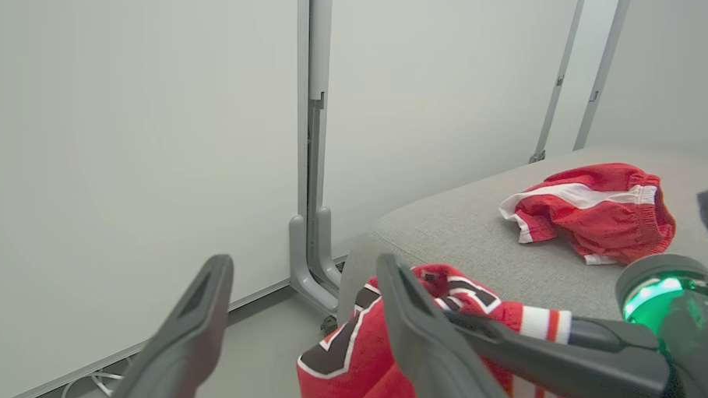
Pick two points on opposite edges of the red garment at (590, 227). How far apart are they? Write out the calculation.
Physical size: about 12.8 cm
Opposite edges: (574, 169), (600, 263)
Size in pixels = sqrt((600 - 574)^2 + (263 - 169)^2) = 98 px
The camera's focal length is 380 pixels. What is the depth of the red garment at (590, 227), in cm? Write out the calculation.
Distance from the camera = focal length * physical size / size in pixels = 380 * 12.8 / 98 = 49.6 cm
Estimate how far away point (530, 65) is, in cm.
119.4
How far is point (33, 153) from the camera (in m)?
0.508
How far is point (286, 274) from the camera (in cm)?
91.2
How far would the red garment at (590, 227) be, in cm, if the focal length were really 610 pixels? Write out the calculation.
Distance from the camera = focal length * physical size / size in pixels = 610 * 12.8 / 98 = 79.7 cm
